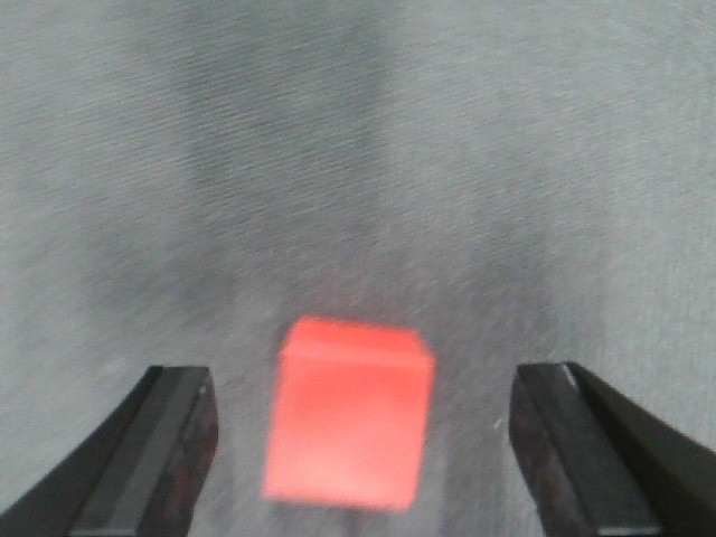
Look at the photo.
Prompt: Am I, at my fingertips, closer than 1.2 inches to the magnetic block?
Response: Yes

